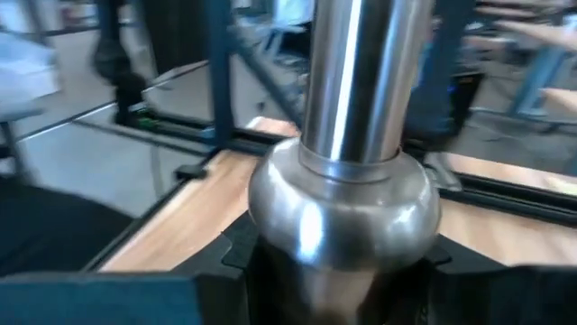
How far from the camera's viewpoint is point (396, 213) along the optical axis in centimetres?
6.1

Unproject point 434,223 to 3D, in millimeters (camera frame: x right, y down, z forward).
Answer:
(33, 14, 65)

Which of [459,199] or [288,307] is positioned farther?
[459,199]

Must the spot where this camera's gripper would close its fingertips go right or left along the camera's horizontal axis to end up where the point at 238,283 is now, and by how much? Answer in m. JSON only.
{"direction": "left", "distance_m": 0.019}

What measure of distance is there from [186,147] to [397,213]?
0.612 metres

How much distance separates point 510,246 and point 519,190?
163 mm

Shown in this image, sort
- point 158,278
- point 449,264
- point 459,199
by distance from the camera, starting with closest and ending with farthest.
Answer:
1. point 158,278
2. point 449,264
3. point 459,199

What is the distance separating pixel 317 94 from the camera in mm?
61

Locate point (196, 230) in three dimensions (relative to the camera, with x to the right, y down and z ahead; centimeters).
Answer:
(-13.7, 10.2, 43.5)

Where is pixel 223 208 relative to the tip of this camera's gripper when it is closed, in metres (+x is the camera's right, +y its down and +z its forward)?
(-0.117, 0.058, 0.374)

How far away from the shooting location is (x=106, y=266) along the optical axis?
349 mm

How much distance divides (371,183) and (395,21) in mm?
32

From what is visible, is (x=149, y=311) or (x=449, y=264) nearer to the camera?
(x=149, y=311)

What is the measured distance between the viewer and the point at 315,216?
0.061m

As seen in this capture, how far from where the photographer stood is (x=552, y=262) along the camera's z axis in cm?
42.5

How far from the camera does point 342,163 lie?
6.3 centimetres

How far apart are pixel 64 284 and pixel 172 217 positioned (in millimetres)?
454

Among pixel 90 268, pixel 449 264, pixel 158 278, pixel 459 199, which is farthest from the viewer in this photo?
pixel 459 199

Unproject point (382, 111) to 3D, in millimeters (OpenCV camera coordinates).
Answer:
(19, -10, 58)

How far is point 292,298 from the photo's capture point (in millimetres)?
70

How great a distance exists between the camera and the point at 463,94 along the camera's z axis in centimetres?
43.2

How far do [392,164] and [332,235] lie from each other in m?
0.022

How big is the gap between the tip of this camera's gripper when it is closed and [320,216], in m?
0.049

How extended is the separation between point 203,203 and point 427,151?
0.389 m

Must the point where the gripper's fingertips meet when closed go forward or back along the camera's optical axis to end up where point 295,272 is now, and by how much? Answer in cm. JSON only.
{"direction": "back", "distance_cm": 4.5}

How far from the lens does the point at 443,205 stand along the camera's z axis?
0.524 metres
